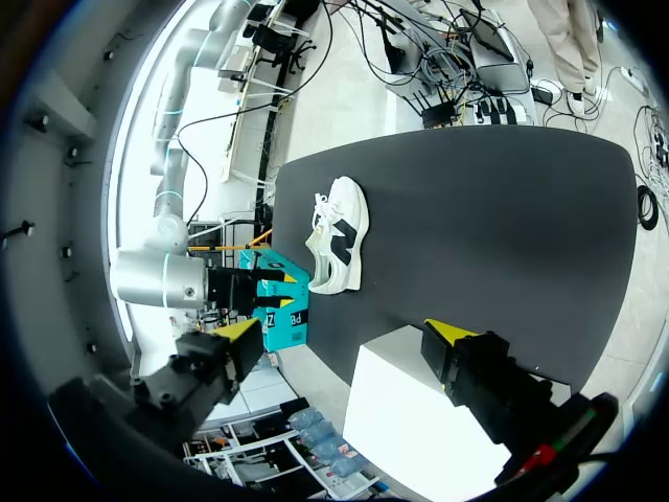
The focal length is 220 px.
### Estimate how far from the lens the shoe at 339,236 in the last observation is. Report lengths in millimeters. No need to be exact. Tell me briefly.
498 millimetres.

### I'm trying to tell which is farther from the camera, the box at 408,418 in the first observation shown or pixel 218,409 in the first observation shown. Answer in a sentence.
That's pixel 218,409 in the first observation shown.

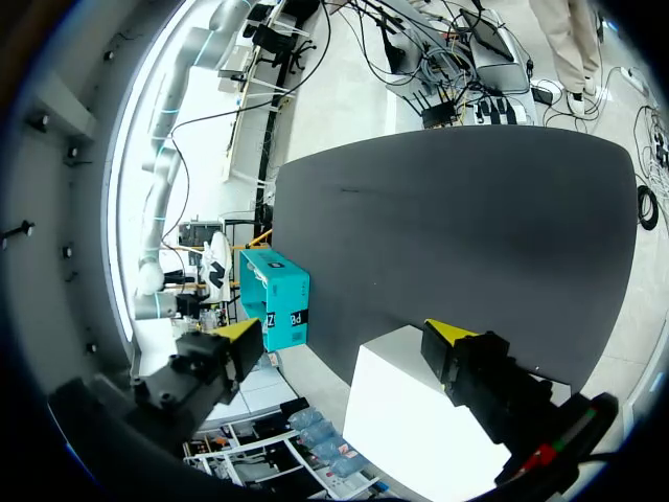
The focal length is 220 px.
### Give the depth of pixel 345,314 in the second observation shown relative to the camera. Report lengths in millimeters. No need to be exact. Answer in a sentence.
Its depth is about 593 millimetres.

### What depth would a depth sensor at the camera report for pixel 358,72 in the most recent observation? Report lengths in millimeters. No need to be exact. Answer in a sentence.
Pixel 358,72 in the most recent observation sits about 1648 millimetres away.

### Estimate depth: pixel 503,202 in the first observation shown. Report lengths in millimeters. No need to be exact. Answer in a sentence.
It's about 277 millimetres away.

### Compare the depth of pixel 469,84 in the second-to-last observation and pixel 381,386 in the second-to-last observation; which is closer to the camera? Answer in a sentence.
Pixel 381,386 in the second-to-last observation is the nearer one.

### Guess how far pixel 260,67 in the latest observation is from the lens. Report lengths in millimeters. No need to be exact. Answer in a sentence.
It's roughly 2729 millimetres from the lens.

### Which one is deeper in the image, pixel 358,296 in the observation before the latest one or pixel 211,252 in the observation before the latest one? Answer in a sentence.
Pixel 211,252 in the observation before the latest one is farther.

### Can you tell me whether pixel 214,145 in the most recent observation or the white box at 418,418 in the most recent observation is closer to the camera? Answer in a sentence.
The white box at 418,418 in the most recent observation is closer.

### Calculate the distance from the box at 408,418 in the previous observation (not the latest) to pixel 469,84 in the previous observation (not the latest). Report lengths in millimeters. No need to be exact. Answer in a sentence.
I get 1294 millimetres.

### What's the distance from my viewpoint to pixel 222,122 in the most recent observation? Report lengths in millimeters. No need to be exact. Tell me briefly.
2686 millimetres, roughly.

